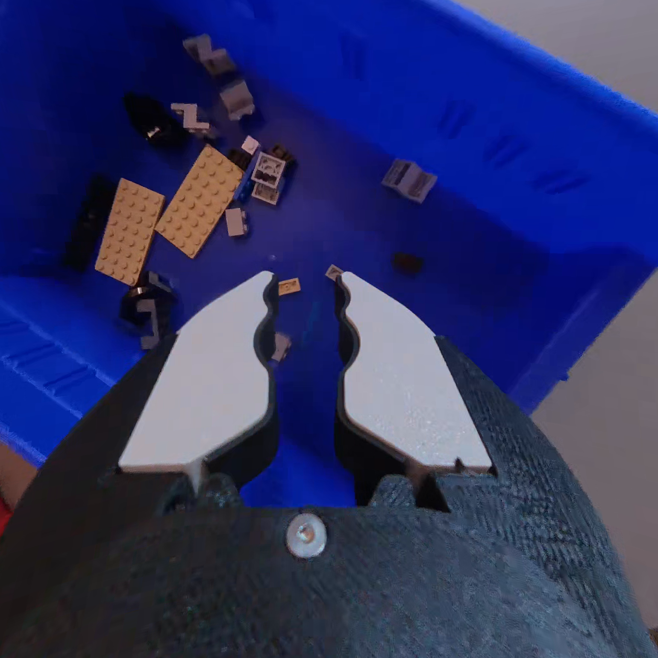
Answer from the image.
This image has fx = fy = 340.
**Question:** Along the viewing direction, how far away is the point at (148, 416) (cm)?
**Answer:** 7.1 cm.

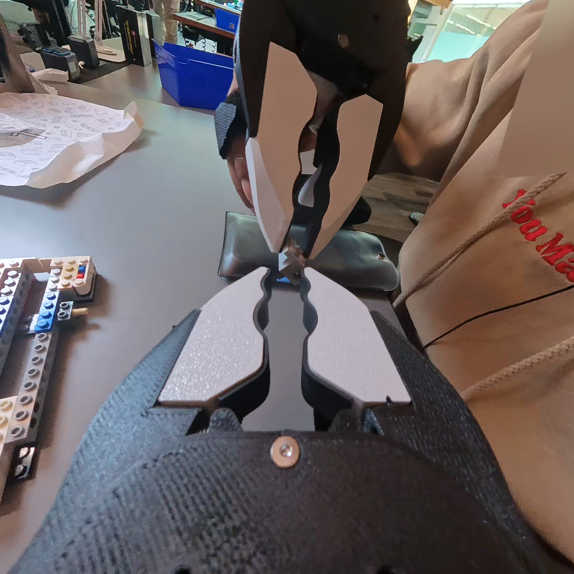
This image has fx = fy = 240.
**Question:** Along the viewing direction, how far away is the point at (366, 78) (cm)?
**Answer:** 13.0 cm.

